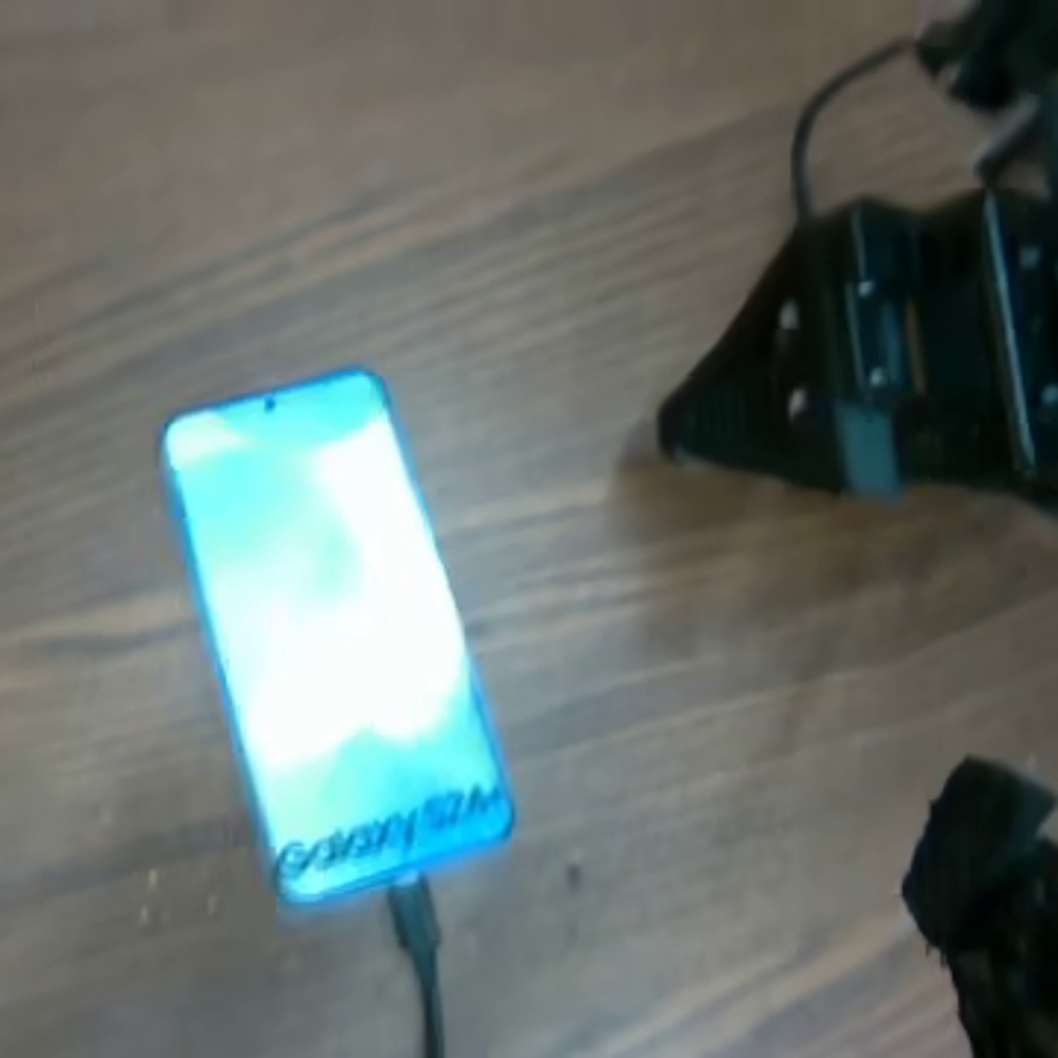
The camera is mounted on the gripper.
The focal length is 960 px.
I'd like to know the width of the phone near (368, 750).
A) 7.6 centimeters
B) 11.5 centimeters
A
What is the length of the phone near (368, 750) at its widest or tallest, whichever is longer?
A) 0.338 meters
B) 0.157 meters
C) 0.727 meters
B
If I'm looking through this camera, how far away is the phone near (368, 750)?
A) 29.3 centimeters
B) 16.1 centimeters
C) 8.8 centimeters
A
